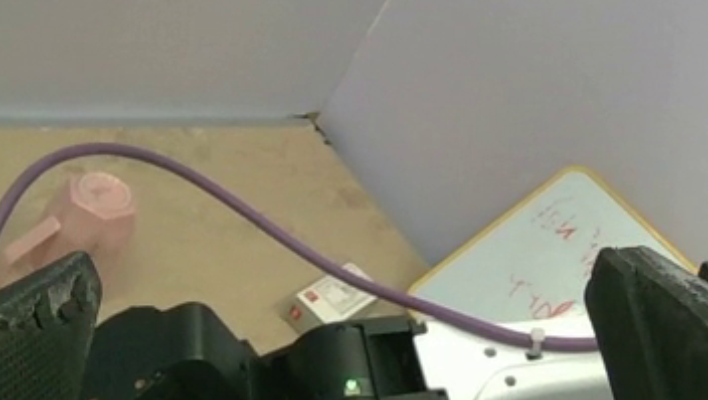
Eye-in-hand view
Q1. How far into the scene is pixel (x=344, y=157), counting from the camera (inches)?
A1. The camera is 51.8 in from pixel (x=344, y=157).

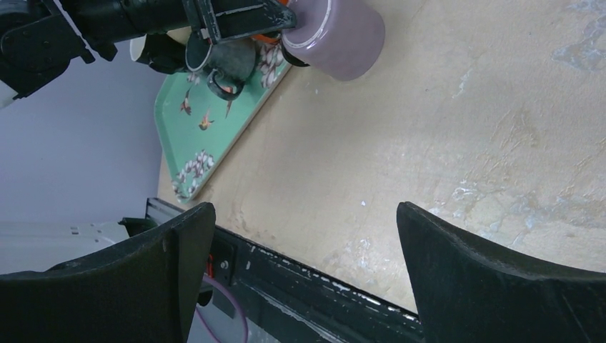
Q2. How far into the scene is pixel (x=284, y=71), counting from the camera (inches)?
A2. The camera is 17.7 in from pixel (x=284, y=71).

